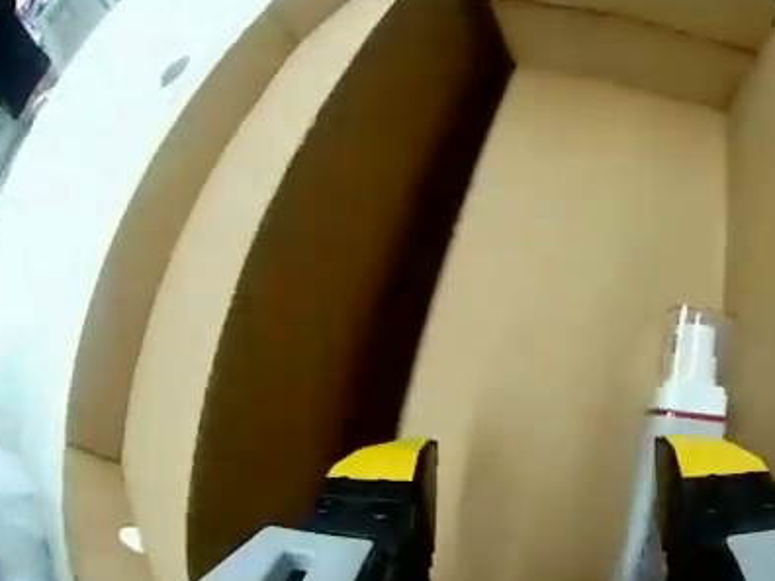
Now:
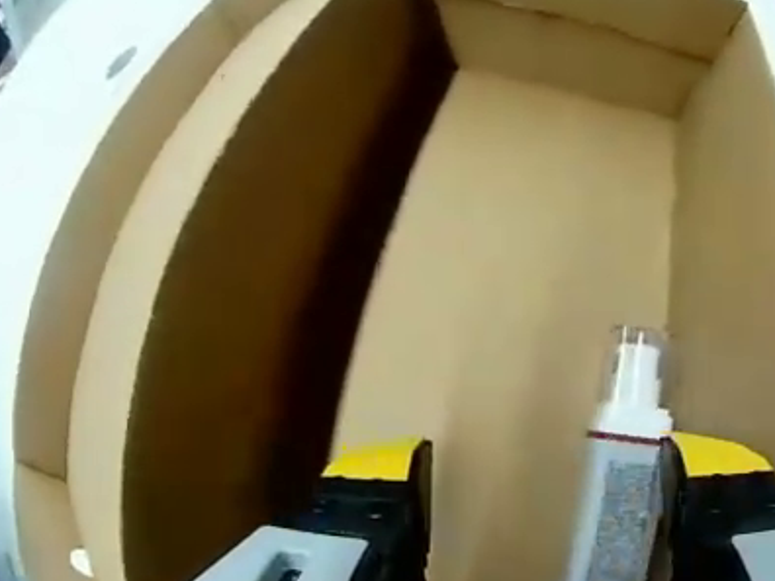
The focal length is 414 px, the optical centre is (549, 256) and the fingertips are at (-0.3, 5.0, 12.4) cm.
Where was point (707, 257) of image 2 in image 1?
[760, 241]
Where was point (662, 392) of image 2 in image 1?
[718, 369]
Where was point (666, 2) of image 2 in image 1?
out of view
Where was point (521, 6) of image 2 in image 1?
[572, 5]
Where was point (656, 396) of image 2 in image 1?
[713, 373]
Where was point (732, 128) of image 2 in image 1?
out of view
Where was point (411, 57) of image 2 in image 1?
[471, 57]
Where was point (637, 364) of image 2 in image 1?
[694, 343]
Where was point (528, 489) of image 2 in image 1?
[587, 468]
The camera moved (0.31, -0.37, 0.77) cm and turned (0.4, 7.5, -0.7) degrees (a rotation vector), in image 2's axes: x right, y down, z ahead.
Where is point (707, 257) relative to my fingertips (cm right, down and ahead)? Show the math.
Match in image 1: (760, 241)
Lens distortion: too large to triangulate
Estimated depth ≈ 15.1 cm
Right of the camera ≈ 6.1 cm
Down from the camera ≈ 0.0 cm
From the fingertips = (right, down, depth) − fingertips = (6.1, 0.0, 15.1) − (-0.3, 5.0, 12.4) = (6.4, -5.0, 2.7) cm
Between the fingers? no
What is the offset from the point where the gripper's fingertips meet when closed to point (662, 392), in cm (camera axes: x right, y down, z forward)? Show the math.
Match in image 1: (718, 369)
Lens distortion: too large to triangulate
Estimated depth ≈ 16.0 cm
Right of the camera ≈ 4.7 cm
Down from the camera ≈ 5.6 cm
From the fingertips = (right, down, depth) − fingertips = (4.7, 5.6, 16.0) − (-0.3, 5.0, 12.4) = (5.0, 0.6, 3.6) cm
Between the fingers? no
